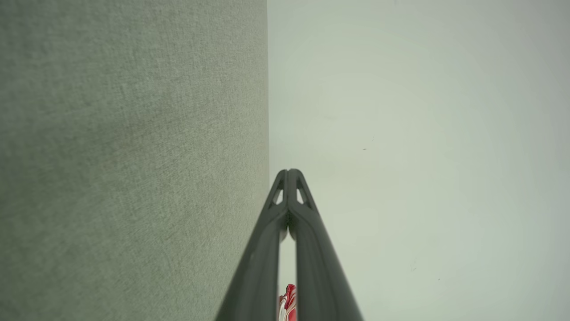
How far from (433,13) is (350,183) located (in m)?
0.336

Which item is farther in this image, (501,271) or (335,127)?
(501,271)

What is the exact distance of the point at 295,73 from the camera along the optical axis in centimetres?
41.9

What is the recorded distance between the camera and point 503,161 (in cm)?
38.6

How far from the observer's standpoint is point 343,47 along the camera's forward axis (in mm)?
386

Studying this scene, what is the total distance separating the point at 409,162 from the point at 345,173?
116 mm

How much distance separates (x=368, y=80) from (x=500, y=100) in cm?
22.5

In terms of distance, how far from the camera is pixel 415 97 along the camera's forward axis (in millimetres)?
367

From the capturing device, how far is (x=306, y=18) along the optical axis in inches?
15.52

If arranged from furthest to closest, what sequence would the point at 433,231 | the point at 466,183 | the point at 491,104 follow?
the point at 433,231
the point at 466,183
the point at 491,104

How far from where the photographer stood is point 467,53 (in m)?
0.345

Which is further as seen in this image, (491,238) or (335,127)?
(491,238)

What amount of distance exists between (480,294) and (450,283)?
9.1 centimetres

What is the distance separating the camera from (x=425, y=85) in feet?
1.183

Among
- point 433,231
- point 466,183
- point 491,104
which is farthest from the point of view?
point 433,231

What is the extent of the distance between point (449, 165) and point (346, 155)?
183 millimetres

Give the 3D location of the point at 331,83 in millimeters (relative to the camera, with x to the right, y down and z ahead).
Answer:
(82, -158, 392)

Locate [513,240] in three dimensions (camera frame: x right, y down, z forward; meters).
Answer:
(0.508, 0.157, 0.457)

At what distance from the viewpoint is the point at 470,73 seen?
34.7 centimetres

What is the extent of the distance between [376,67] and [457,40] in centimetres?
13.7

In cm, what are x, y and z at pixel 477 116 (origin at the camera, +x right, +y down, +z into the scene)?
(32.9, -9.2, 36.0)

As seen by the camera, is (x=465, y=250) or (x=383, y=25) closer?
(x=383, y=25)

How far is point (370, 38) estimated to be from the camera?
1.229 ft
